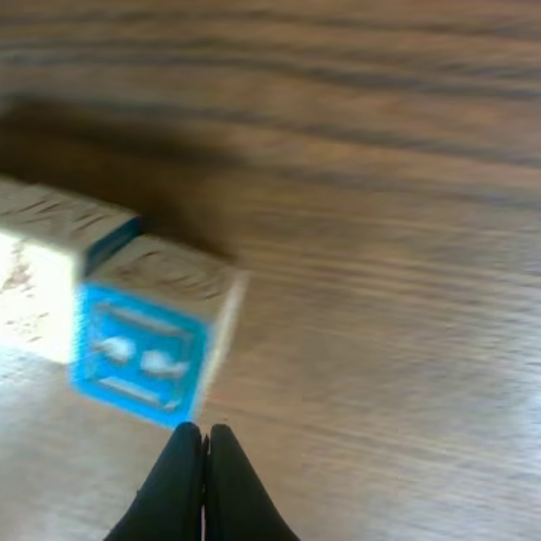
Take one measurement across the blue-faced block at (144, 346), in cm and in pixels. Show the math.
Actual span ≈ 4.1 cm
Edges: (122, 408), (181, 247)
Apparent span = sqrt((181 - 122)^2 + (408 - 247)^2) = 171 px
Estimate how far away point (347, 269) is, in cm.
11.4
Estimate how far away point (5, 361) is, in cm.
16.0
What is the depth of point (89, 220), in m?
0.115
